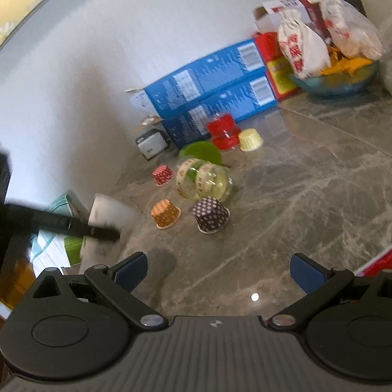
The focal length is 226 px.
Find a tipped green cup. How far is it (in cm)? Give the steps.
Position in the image: (202, 152)
Opposite edges: (183, 147), (221, 154)
Span in the image = √((221 - 183)² + (154 - 147)²) = 39 px
Physical span ≈ 7.2 cm
Depth = focal length × physical span / span in the image = 226 × 7.2 / 39 = 41.7 cm
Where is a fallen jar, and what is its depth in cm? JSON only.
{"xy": [204, 182], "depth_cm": 32.6}
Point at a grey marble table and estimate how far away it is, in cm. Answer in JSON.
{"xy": [328, 187], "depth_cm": 27.0}
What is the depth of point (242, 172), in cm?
39.2
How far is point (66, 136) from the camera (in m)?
0.74
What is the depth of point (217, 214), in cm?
30.2
